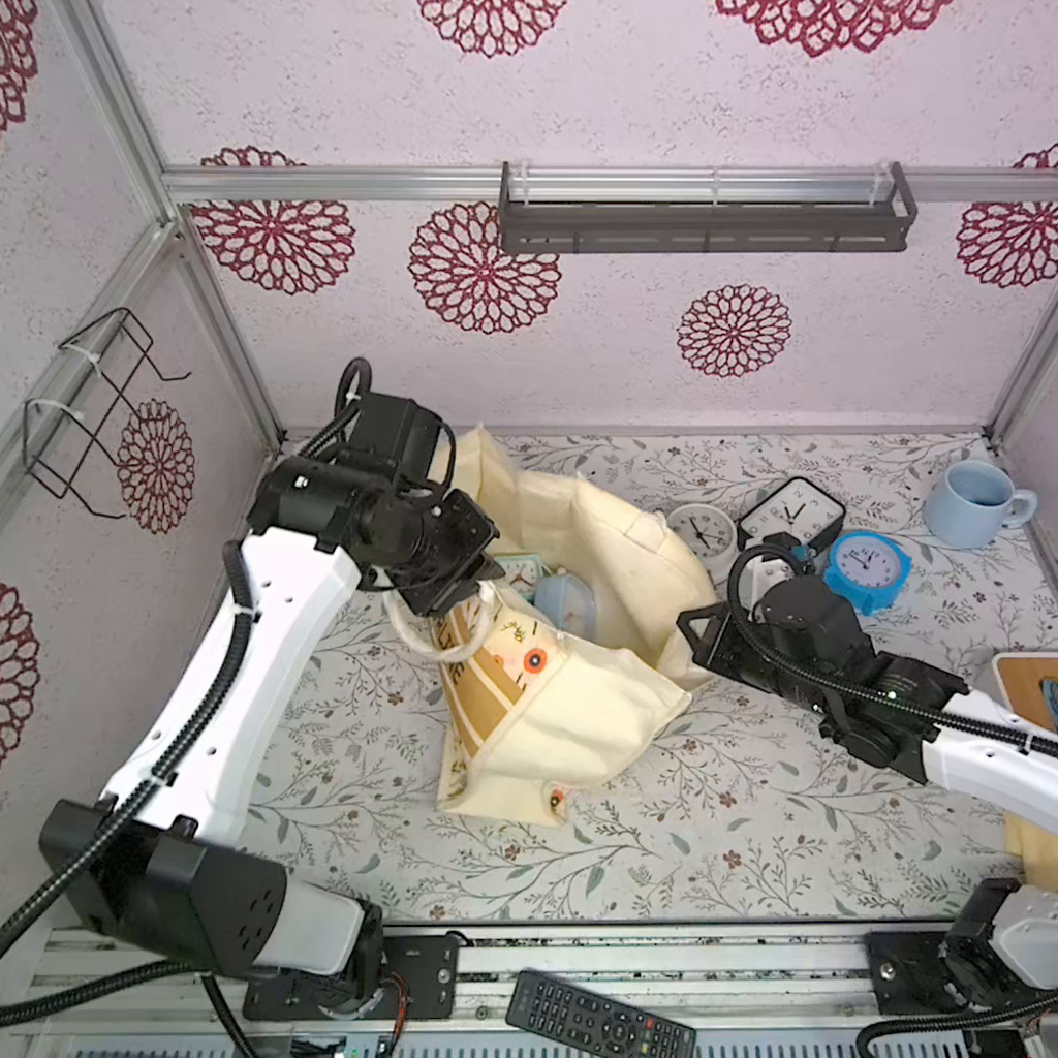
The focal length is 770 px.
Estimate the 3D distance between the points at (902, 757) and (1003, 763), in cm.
7.4
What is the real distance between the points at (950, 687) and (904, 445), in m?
0.725
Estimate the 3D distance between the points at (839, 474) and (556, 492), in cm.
55.3
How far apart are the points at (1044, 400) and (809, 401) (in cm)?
35.0
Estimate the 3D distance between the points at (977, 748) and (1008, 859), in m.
0.410
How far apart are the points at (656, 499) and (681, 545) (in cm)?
35.8
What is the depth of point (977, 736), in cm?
53.0
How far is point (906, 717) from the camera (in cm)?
56.0
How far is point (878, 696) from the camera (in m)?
0.560
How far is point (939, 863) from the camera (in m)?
0.830
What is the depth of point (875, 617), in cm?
101.8
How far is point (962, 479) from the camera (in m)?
1.076
